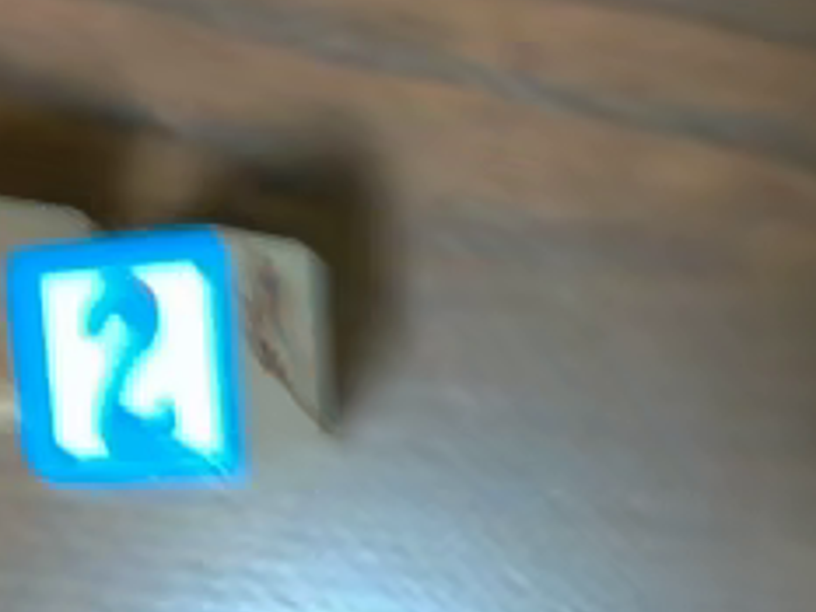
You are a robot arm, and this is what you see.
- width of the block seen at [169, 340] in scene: 41 millimetres.
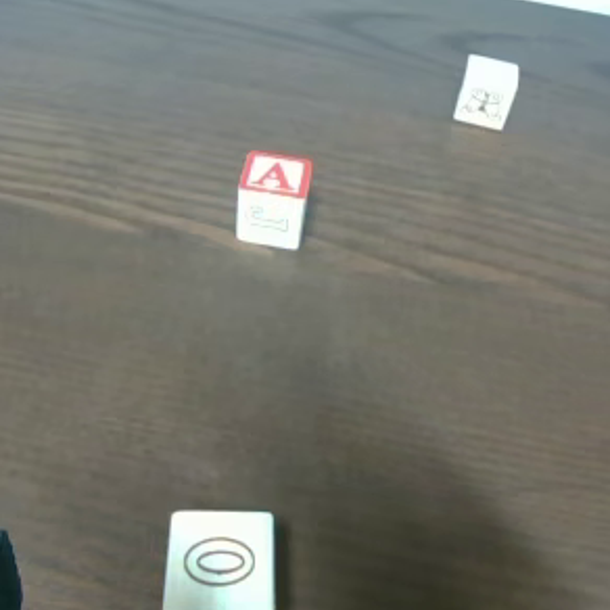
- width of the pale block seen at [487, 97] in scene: 31 millimetres.
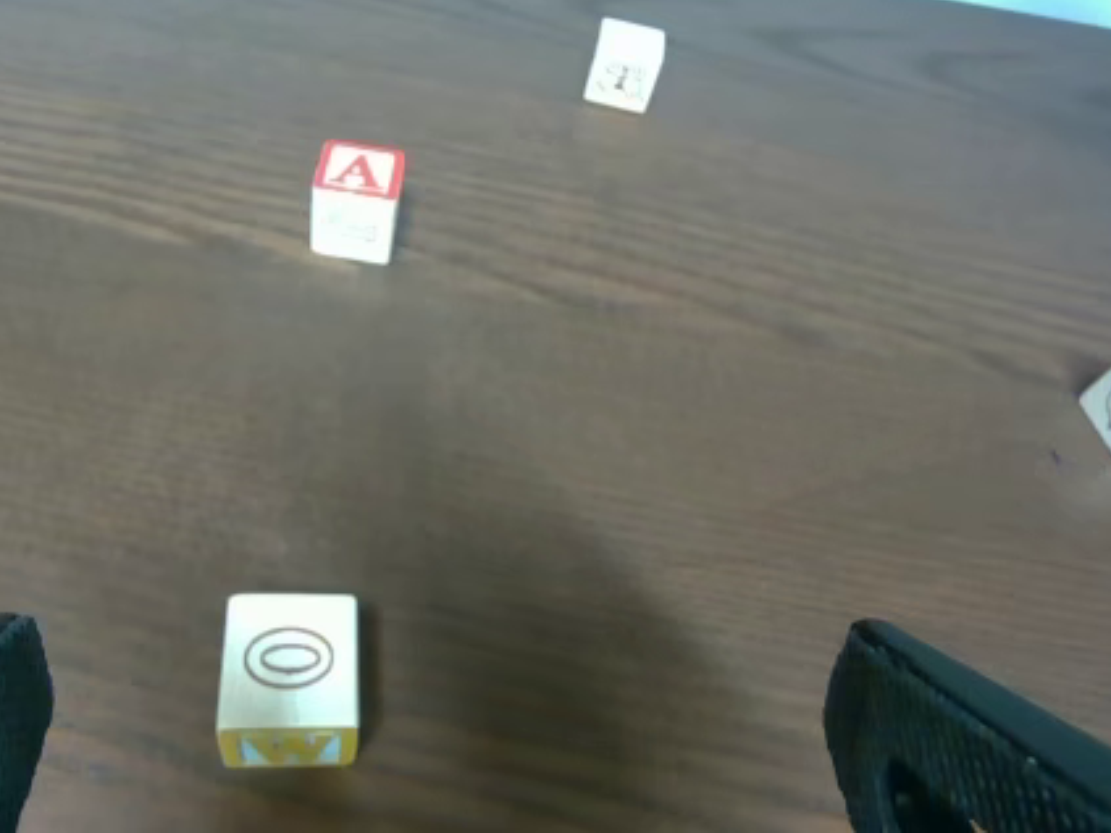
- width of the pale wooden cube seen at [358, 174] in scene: 29 millimetres.
